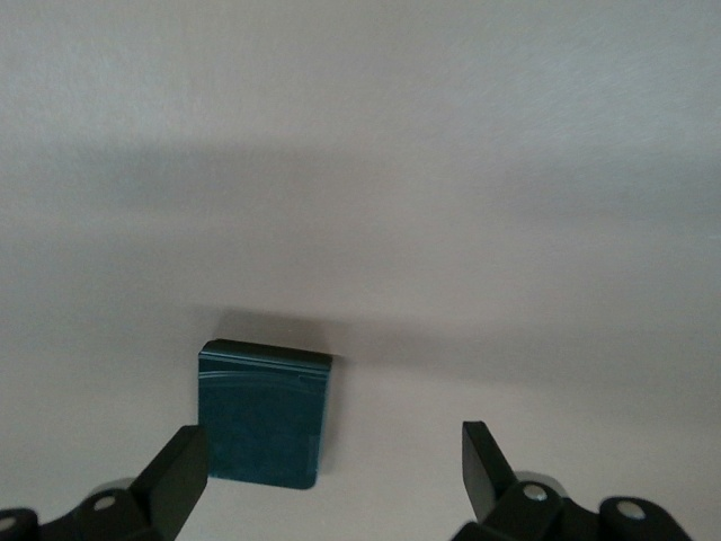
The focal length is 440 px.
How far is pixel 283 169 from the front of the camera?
8.70 inches

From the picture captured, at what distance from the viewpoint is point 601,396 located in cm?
24.9

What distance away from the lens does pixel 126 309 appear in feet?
0.81

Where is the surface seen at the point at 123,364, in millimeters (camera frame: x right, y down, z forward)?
(-142, 55, 257)

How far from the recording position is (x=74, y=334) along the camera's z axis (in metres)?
0.25

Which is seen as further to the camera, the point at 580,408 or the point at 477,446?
the point at 580,408

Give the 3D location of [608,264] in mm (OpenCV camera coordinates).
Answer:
(129, -4, 227)

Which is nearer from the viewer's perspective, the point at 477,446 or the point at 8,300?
the point at 477,446

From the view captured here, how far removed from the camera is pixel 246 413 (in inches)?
9.54

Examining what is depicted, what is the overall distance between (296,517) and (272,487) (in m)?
0.03

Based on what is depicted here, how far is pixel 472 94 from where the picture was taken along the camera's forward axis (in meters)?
0.21

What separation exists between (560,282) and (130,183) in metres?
0.23

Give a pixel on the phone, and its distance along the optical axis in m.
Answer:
(266, 423), 0.244 m

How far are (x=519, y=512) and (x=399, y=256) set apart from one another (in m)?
0.15

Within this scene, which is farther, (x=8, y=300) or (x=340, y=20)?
(x=8, y=300)

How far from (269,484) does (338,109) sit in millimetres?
214

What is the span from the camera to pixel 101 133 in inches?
8.63

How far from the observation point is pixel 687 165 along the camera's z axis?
8.32 inches
